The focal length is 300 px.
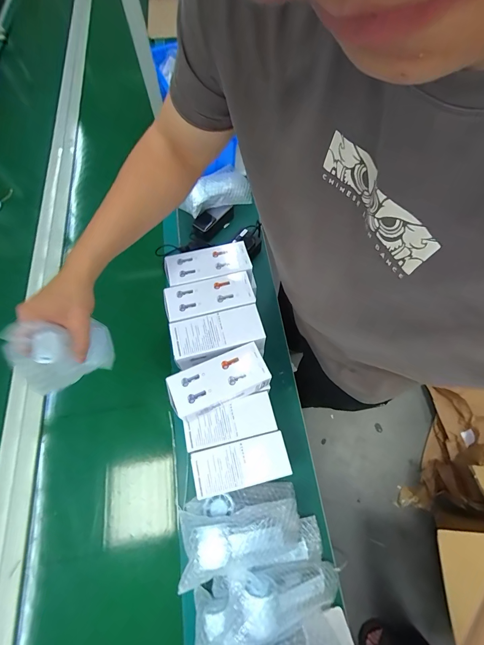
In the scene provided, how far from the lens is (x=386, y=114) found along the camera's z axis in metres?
0.20

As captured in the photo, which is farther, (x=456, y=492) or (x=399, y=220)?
(x=456, y=492)

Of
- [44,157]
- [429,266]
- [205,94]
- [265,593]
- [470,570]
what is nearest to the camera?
[429,266]

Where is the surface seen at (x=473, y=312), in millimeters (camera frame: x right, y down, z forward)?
(157, -7, 201)

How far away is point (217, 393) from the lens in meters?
0.48

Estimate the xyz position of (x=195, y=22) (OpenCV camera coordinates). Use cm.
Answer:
(-3.9, -25.0, 24.8)

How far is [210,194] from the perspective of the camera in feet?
2.70

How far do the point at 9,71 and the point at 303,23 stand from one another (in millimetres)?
2261

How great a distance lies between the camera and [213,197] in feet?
2.73

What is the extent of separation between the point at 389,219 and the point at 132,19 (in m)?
0.97

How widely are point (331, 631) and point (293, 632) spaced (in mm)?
82

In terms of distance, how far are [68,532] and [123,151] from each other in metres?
1.58

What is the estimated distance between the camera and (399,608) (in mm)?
1141

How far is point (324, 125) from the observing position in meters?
0.25

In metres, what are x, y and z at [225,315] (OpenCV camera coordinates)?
(-0.030, -0.013, 0.542)

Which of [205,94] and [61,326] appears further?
[61,326]

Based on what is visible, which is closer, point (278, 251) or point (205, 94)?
point (205, 94)

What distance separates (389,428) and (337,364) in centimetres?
101.7

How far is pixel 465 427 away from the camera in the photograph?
132.5 centimetres

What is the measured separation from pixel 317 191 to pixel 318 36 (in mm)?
117

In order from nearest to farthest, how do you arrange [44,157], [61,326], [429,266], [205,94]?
[429,266], [205,94], [61,326], [44,157]

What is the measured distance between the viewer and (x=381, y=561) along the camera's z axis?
1225mm

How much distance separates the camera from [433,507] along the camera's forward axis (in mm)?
1314
